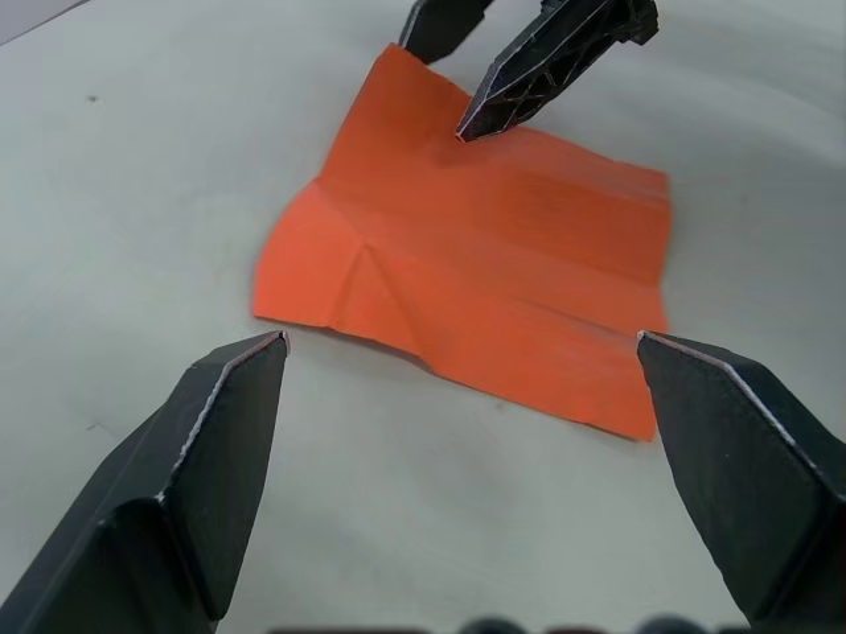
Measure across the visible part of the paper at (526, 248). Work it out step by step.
Physical span ≈ 13.8 cm
Edges: (316, 177), (659, 293)
Apparent span = √((659 - 316)² + (293 - 177)²) = 362 px
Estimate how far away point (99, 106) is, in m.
0.22
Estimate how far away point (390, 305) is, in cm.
16.9
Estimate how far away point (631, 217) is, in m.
0.21
